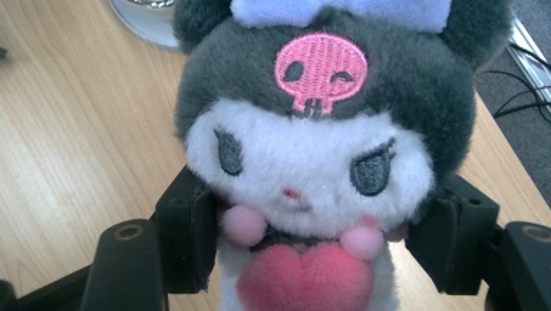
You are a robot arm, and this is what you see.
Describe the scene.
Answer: A black and white plush character with a lilac bow and a pink heart is held between black gripper fingers above a light wooden surface. A shiny metallic object sits partly in view at the top, and dark cables lie on a grey floor at the right.
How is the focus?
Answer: Slightly soft and grainy
Quick one: depth of the spot at (98, 139) (millimeters)? Roughly is fine.
Answer: 318 mm.
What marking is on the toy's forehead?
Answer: A pink embroidered skull with dark eyes is on its forehead.
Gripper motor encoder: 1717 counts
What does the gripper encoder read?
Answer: The gripper motor encoder reads 1717 counts.
